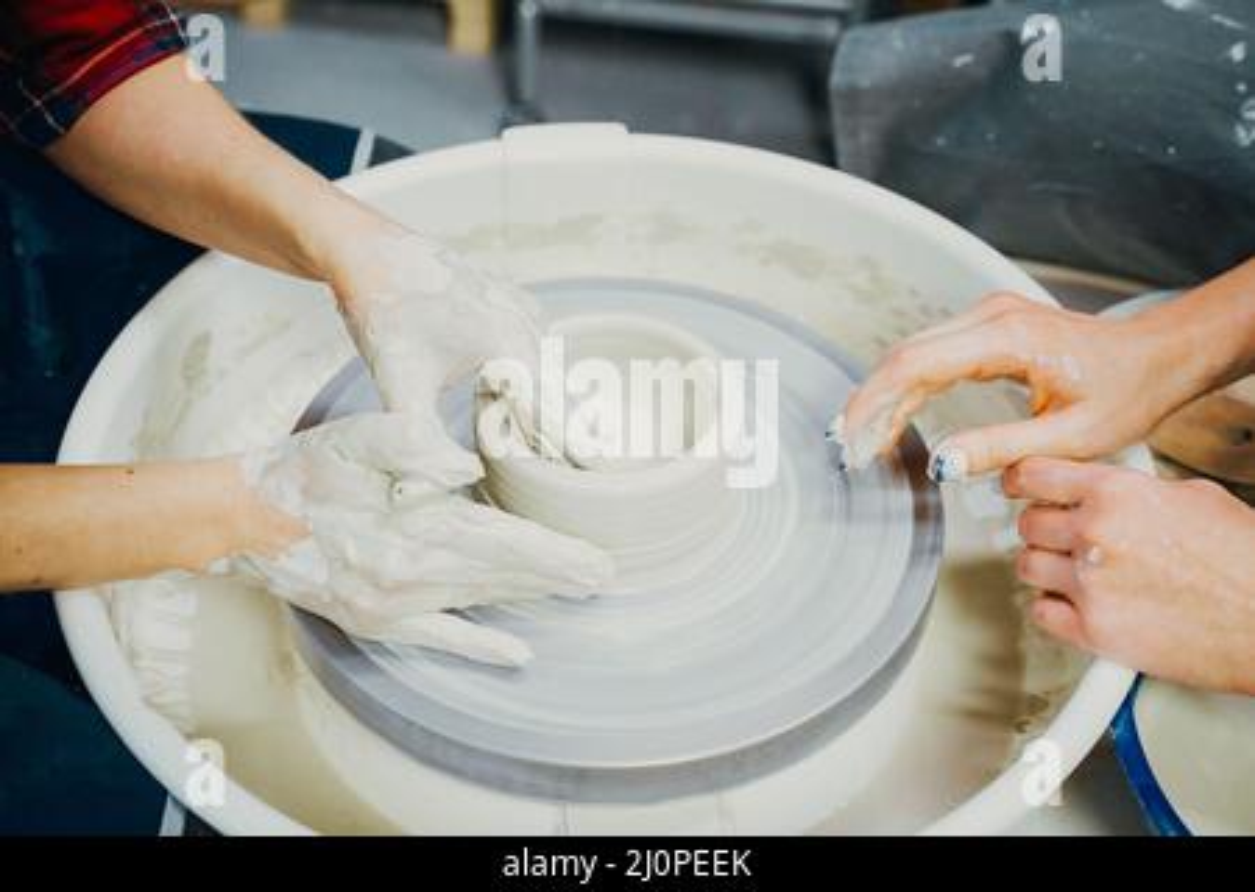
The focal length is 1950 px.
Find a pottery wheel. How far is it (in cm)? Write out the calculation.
Location: (690, 625)
Edge pixels: (405, 748), (924, 480)
Apparent size = sqrt((924 - 405)^2 + (748 - 480)^2) = 584 px
Real size: about 26.7 cm
Depth = focal length * real size / apparent size = 1950 * 26.7 / 584 = 89.2 cm
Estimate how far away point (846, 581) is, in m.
0.929
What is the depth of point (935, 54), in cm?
117.2
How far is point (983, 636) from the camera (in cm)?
97.9
